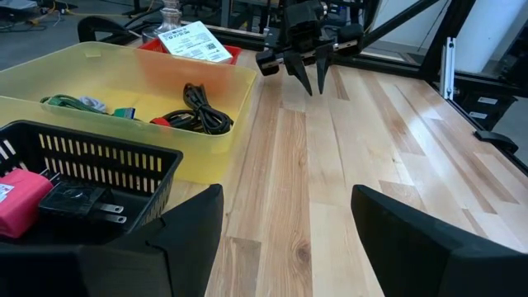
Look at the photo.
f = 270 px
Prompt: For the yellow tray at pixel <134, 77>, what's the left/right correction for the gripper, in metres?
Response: left: 0.21 metres

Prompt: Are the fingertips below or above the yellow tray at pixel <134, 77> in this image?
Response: below

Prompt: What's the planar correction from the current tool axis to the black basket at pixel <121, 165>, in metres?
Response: left: 0.14 metres and down: 0.04 metres

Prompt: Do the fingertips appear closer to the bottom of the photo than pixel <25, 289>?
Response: no

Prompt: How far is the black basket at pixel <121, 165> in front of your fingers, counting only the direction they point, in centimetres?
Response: 13 centimetres

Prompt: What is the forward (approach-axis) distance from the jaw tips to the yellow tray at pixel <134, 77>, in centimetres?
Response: 32 centimetres

